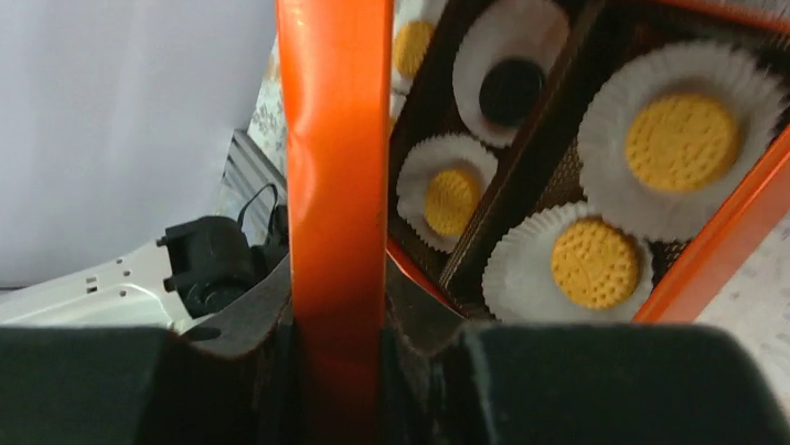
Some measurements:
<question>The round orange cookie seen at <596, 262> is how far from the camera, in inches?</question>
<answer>approximately 10.1 inches</answer>
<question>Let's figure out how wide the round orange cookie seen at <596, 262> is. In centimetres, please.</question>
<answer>approximately 4.7 centimetres</answer>
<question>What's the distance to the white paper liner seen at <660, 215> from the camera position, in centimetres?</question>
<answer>approximately 23.2 centimetres</answer>
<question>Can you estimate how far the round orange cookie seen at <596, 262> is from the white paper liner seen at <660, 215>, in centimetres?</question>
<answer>approximately 4.0 centimetres</answer>
